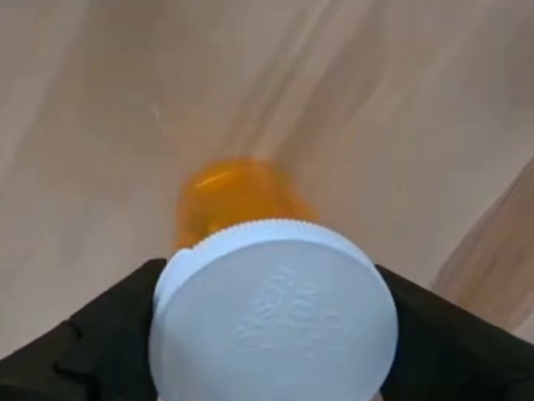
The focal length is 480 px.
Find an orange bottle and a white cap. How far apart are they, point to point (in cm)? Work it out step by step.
Orange bottle: at (241, 192), depth ≈ 13.8 cm
White cap: at (273, 329), depth ≈ 8.1 cm
Offset across the image ≈ 2.5 cm
Depth offset = 13.8 - 8.1 = 5.7 cm
Straight-line distance = √(offset across the image² + depth offset²) = √(2.5² + 5.7²) = 6.2 cm
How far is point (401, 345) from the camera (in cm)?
8.5
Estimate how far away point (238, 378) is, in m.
0.083
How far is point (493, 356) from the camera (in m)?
0.066
